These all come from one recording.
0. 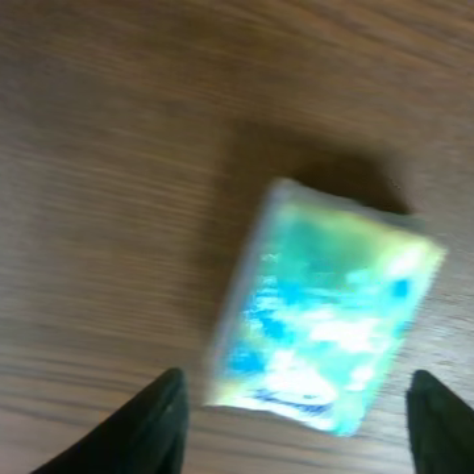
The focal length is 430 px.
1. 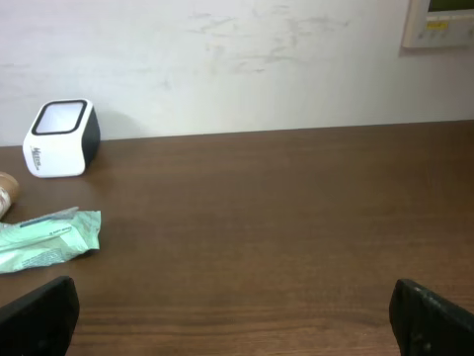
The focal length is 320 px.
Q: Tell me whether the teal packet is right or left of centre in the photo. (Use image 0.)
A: right
